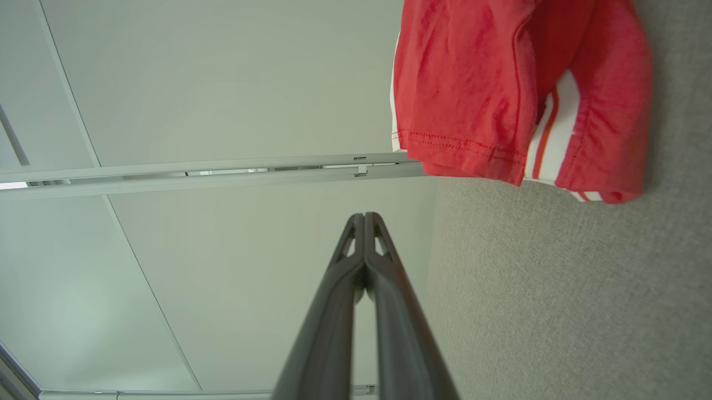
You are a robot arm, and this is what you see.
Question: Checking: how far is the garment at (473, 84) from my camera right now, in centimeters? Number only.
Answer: 13.1

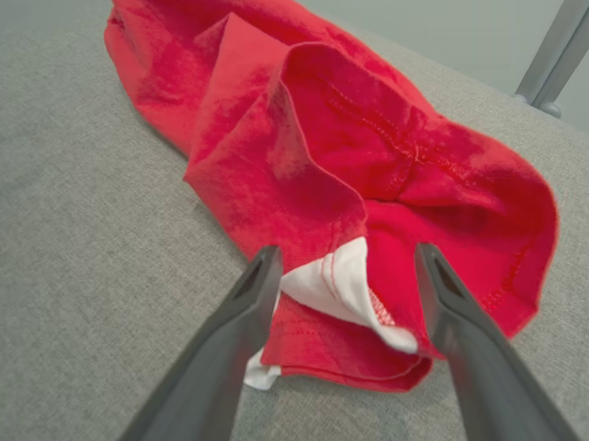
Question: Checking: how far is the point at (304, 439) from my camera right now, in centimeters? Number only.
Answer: 12.0

